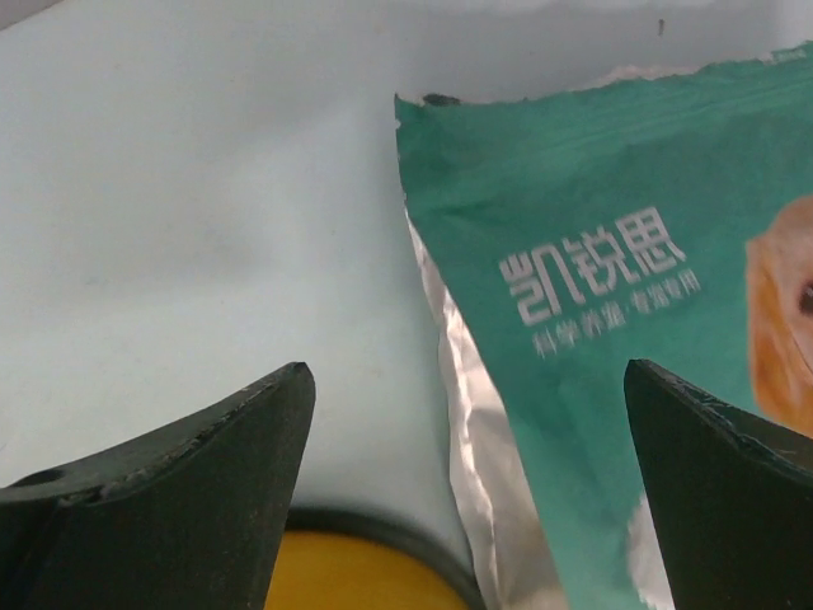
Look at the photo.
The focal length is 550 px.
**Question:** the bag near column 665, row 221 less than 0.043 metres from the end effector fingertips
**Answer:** no

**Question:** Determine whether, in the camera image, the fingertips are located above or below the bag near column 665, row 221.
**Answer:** below

